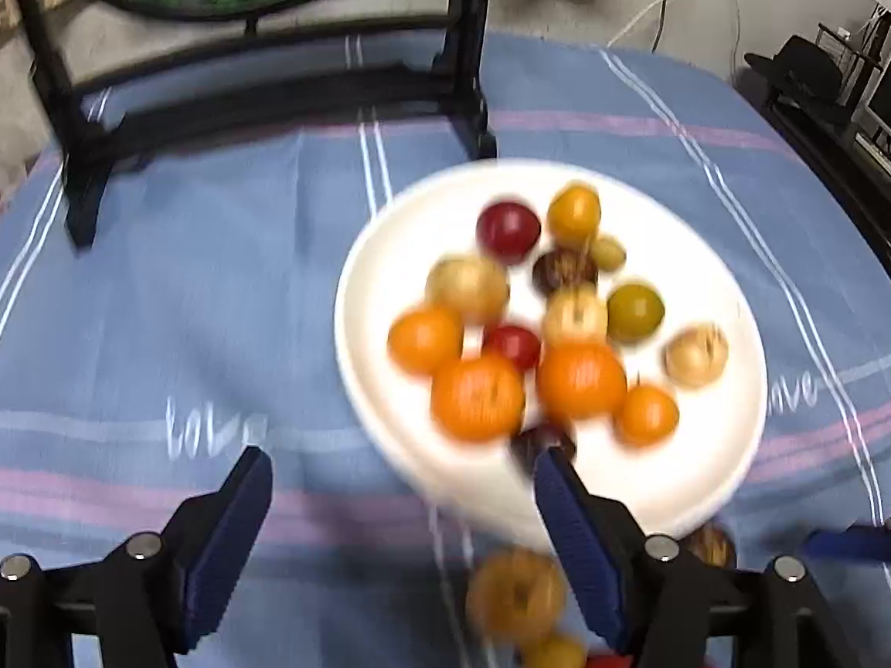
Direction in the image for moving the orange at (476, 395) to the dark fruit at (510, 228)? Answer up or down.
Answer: up
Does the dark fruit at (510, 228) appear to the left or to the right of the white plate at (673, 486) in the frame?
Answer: left
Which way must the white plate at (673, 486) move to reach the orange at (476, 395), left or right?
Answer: left
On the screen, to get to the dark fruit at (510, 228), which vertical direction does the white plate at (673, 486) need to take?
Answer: up
